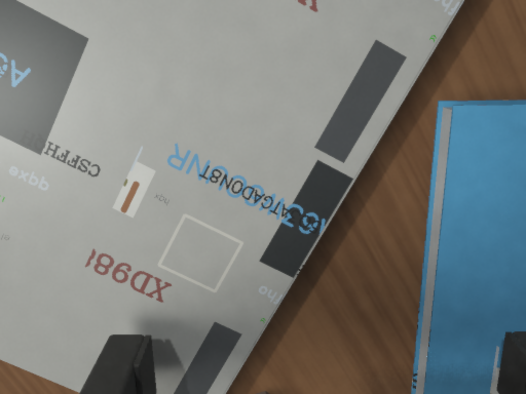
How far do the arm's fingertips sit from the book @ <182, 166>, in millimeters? Around 76 millimeters to the book @ <182, 166>.
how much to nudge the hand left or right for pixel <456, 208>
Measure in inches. I'd say 1.7 inches right.
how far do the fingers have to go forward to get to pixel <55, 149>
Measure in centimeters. About 1.1 centimeters along the axis.
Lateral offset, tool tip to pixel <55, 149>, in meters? 0.082 meters left, more or less.
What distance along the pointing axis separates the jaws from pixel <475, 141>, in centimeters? Still 2.0 centimeters.
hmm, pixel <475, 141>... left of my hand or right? Right.
